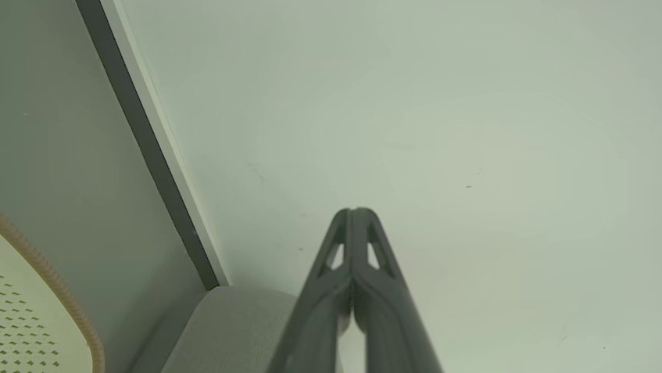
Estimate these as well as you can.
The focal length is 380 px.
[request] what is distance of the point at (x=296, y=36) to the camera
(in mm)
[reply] about 568 mm
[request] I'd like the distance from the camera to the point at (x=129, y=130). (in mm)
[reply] about 701 mm
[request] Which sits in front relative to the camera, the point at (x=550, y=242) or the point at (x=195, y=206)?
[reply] the point at (x=550, y=242)
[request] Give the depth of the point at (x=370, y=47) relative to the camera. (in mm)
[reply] about 566 mm
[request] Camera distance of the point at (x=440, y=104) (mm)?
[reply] about 589 mm
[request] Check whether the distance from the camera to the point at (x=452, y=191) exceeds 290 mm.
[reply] yes
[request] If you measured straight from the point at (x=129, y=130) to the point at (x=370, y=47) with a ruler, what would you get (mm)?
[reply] about 458 mm
